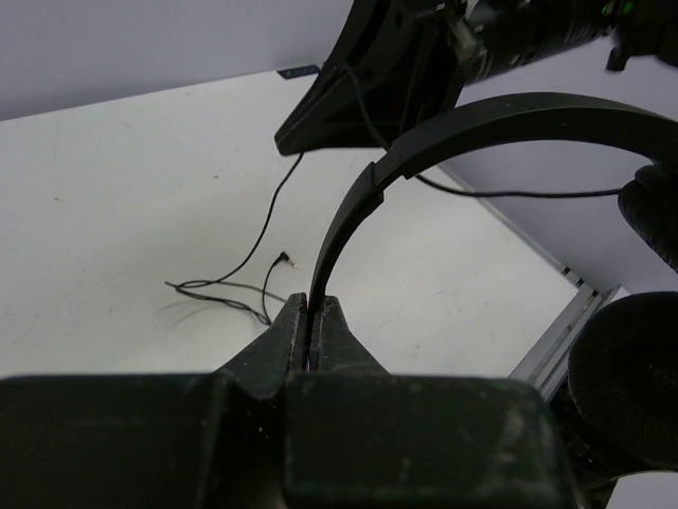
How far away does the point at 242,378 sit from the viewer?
0.08 meters

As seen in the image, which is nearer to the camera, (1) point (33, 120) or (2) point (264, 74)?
(1) point (33, 120)

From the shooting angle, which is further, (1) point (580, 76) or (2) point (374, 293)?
(1) point (580, 76)

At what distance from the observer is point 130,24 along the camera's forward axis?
608 mm

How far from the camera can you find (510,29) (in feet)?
0.75

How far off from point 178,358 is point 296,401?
448 mm

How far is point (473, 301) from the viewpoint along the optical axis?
613 millimetres

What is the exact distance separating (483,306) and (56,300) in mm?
550

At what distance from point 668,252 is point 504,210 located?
0.73 m

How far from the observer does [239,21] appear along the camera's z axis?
72.1cm

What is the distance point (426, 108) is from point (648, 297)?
14.5cm

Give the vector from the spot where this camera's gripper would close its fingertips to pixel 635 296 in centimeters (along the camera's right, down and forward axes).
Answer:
(13.0, -0.1, 1.9)

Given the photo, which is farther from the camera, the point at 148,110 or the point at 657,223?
the point at 148,110

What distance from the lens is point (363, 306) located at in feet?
1.82

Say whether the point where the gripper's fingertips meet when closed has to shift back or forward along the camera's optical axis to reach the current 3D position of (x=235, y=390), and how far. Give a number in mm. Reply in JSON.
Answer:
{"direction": "back", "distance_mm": 109}

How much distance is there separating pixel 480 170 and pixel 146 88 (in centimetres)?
62.4

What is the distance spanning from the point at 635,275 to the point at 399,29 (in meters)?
0.70

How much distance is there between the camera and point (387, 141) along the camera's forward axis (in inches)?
10.82

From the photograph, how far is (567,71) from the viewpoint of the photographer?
0.64 meters

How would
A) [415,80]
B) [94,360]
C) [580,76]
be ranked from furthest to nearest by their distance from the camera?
[580,76] > [94,360] > [415,80]

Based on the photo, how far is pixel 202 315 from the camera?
19.08 inches

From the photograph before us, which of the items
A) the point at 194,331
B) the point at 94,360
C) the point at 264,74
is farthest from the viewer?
the point at 264,74

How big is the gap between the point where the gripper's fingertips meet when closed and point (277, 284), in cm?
39.5

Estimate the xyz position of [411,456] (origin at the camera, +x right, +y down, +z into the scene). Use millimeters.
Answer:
(6, 15, 31)

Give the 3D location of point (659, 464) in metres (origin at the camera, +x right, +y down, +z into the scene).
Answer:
(0.122, 0.076, 0.153)

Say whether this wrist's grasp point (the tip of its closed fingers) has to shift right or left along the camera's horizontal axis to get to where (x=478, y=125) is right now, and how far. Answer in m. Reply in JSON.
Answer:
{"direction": "right", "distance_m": 0.038}

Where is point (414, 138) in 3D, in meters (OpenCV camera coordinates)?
(0.021, -0.031, 0.106)
